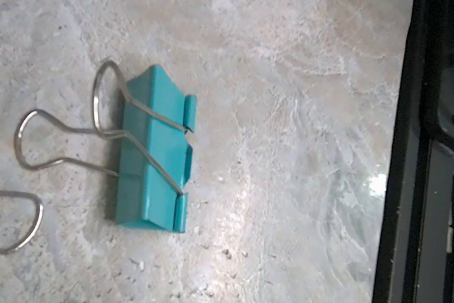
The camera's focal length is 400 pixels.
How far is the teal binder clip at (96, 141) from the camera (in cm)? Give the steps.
True span ≈ 5.9 cm
Edges: (15, 133), (191, 151)
Apparent span = √((191 - 15)² + (151 - 133)²) = 177 px
Distance from the camera = focal length × true span / apparent span = 400 × 5.9 / 177 = 13.3 cm
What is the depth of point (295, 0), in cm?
19.6
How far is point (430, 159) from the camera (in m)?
0.222
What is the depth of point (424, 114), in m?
0.223
